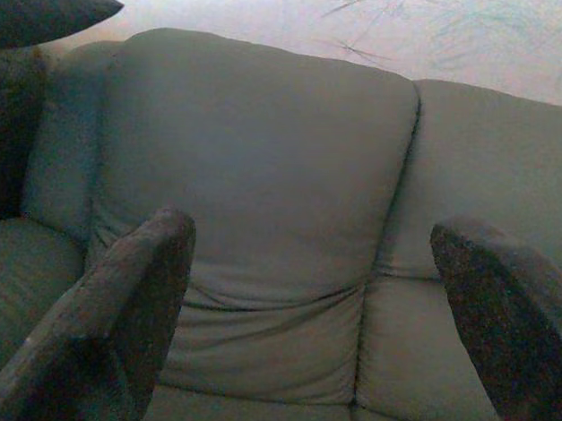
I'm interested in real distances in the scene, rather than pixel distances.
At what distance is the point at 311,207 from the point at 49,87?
1.670 ft

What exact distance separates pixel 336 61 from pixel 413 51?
0.227 metres

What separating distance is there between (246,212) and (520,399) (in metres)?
0.475

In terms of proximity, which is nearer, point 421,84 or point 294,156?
point 294,156

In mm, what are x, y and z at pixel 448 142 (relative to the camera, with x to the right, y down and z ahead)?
(276, -111, 584)

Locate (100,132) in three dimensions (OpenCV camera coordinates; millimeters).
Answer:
(-296, -129, 590)

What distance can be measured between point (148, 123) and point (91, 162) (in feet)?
0.488

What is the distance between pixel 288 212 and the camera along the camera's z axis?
0.536 m

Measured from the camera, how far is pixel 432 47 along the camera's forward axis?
733 mm

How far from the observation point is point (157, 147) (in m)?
0.537

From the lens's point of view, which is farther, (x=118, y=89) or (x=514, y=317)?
(x=118, y=89)

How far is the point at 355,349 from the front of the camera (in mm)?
593

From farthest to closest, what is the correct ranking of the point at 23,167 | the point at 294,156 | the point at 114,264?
the point at 23,167 > the point at 294,156 > the point at 114,264

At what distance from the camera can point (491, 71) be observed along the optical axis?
0.736 m

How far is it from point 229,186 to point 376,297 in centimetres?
30.9

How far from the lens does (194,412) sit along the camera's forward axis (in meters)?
0.500

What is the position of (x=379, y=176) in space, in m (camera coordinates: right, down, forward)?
(0.157, -0.053, 0.568)

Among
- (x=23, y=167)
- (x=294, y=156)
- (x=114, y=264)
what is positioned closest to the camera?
(x=114, y=264)

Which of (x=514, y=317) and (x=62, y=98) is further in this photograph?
(x=62, y=98)

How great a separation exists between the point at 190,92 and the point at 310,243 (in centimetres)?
29.2

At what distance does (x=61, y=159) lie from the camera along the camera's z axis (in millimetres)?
615

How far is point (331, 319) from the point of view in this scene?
0.580 metres

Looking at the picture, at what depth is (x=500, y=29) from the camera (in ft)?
2.355
